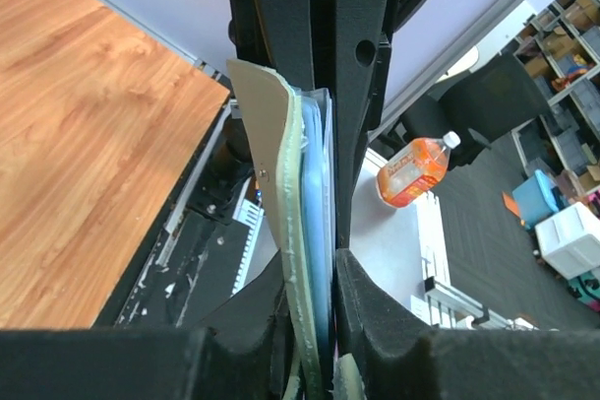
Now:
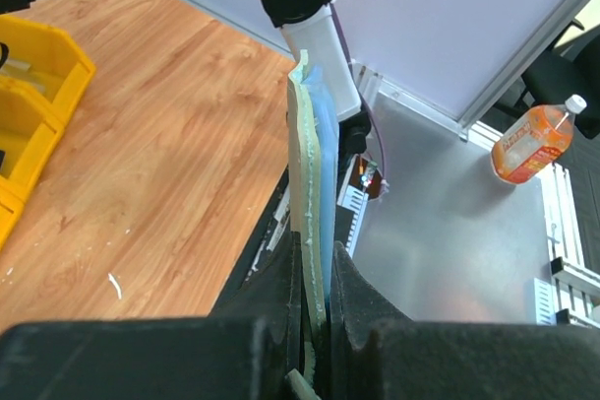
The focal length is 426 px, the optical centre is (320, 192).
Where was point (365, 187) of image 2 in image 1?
[260, 202]
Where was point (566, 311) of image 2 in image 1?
[436, 326]
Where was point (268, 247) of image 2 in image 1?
[157, 262]
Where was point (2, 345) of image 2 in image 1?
on the gripper
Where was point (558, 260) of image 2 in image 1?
[430, 279]
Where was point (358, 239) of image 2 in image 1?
[253, 255]
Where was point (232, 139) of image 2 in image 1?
[120, 140]
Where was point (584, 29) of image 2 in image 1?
[448, 76]
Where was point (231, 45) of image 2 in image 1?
[123, 38]
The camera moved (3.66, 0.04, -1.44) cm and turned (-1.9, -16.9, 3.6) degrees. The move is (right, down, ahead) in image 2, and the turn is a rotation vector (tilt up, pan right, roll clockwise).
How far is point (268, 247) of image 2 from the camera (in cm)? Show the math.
Same point in image 1: (157, 262)
Lens distortion: small
Corrected for the turn = (157, 262) rotated by (1.9, 16.9, -3.6) degrees = (294, 249)
Shift in x = 294 - 268 = 26 px
Pixels from centre = 294 - 320 = -26 px
Depth = (focal length * move right - pixels from centre * move ahead) / shift = (426 * 3.66 - (-26) * (-1.44)) / 26 = (1559.16 - 37.44) / 26 = 1521.72 / 26 = 58.5 cm
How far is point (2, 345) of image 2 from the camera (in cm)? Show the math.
Same point in image 1: it moves with the camera, so can't triangulate
Estimated depth ≈ 3.3 cm
